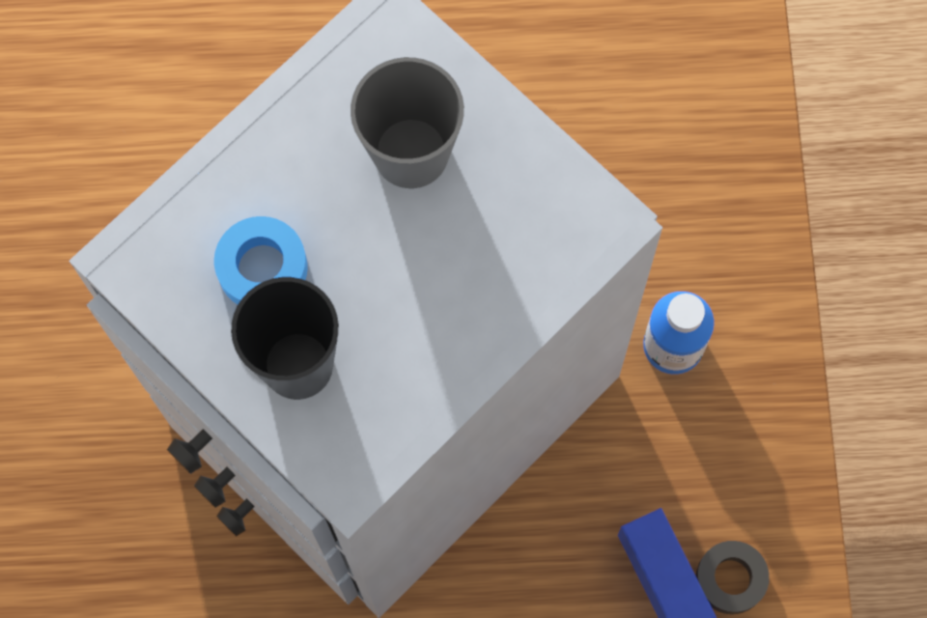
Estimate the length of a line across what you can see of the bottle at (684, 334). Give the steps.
Real size: about 5.2 cm
Endpoints: (649, 322), (707, 343)
Size in pixels = sqrt((707 - 649)^2 + (343 - 322)^2) = 62 px
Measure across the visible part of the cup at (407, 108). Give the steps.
Real size: about 8.1 cm
Endpoints: (382, 175), (426, 60)
Size in pixels = sqrt((426 - 382)^2 + (175 - 60)^2) = 123 px
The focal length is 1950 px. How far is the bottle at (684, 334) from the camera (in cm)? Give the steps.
Distance from the camera = focal length * real size / size in pixels = 1950 * 5.2 / 62 = 163.5 cm
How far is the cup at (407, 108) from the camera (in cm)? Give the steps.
Distance from the camera = focal length * real size / size in pixels = 1950 * 8.1 / 123 = 128.4 cm
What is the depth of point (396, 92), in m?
1.298
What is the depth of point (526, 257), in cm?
131.1
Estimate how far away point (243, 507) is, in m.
1.606
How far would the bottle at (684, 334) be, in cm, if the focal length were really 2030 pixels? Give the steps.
Distance from the camera = focal length * real size / size in pixels = 2030 * 5.2 / 62 = 170.3 cm
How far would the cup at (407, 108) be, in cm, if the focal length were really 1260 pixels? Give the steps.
Distance from the camera = focal length * real size / size in pixels = 1260 * 8.1 / 123 = 83.0 cm
